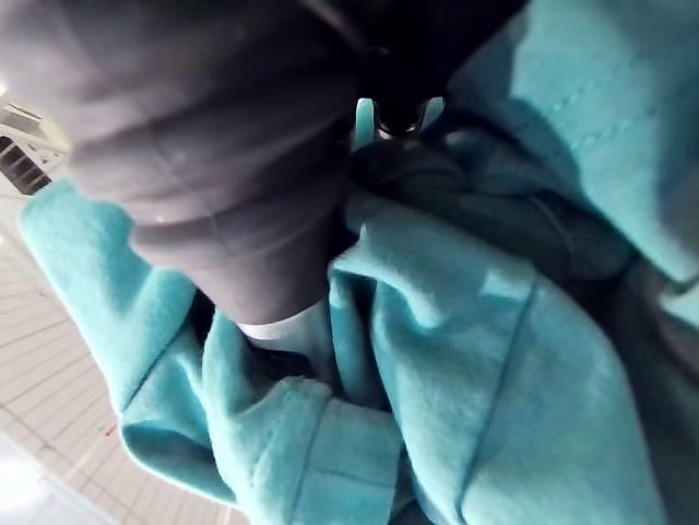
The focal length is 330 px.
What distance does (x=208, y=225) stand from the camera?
63 millimetres

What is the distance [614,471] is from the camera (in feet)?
0.15

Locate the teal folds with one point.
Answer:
(459, 360)

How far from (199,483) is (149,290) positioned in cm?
4.9

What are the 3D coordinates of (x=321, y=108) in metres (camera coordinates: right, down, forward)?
(-0.003, -0.028, 0.057)

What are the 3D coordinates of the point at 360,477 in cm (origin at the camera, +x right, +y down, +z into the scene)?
(0.4, 4.1, 6.6)

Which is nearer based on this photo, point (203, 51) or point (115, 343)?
point (203, 51)

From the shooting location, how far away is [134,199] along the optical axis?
0.06 m

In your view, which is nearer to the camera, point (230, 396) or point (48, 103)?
point (48, 103)

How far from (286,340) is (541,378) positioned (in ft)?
0.17

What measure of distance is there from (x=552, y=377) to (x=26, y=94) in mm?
97

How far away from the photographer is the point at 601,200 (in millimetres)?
63

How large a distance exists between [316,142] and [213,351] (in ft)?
0.17

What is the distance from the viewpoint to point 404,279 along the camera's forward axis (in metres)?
0.06

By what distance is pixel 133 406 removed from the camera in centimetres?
8.0

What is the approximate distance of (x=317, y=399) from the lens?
0.235 feet

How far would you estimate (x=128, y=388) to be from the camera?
0.269ft
